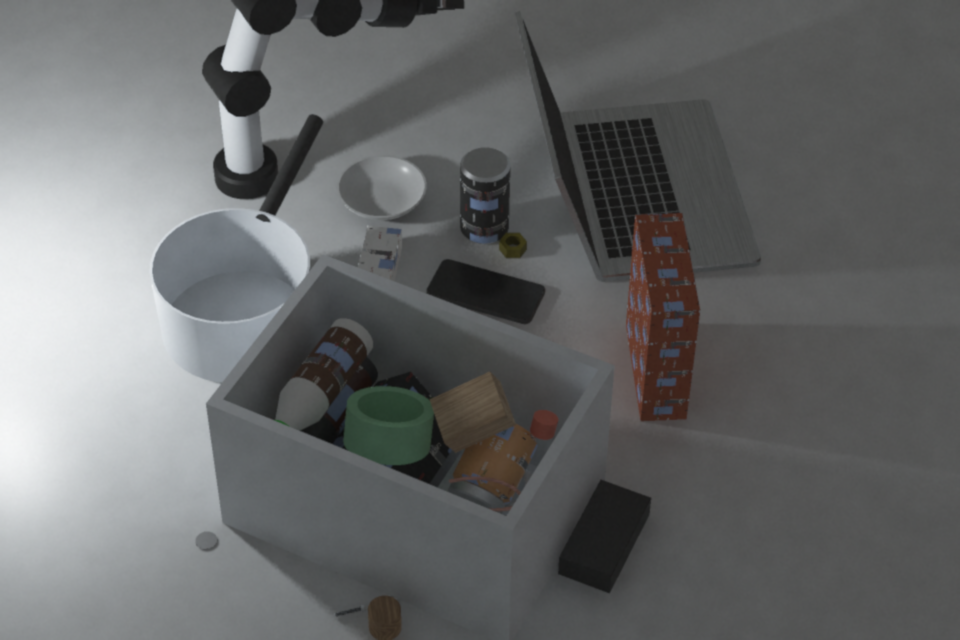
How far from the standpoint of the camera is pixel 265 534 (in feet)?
7.966

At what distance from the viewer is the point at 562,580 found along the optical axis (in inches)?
94.66

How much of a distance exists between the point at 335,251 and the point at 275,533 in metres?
0.488

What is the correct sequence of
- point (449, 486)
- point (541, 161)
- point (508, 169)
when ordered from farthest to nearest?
1. point (541, 161)
2. point (508, 169)
3. point (449, 486)

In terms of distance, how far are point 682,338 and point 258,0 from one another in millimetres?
685

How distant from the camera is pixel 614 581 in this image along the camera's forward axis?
2.395 m

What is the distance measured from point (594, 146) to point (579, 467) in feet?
2.207

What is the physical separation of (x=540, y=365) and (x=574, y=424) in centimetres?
12.2

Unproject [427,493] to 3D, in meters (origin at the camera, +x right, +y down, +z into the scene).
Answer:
(-0.056, 0.186, 2.212)

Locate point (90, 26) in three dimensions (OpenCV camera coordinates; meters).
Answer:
(-0.579, -0.436, 3.071)

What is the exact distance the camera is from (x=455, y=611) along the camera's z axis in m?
2.345

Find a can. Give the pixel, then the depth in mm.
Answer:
(484, 195), 2700 mm

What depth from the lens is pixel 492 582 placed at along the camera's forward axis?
2.267 meters

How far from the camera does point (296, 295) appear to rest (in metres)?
2.406

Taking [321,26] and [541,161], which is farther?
[541,161]

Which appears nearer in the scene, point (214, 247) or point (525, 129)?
point (214, 247)

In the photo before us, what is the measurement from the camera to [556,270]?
274.0 centimetres

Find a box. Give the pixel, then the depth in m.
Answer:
(604, 536), 2.404 m

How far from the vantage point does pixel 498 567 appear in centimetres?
224.1
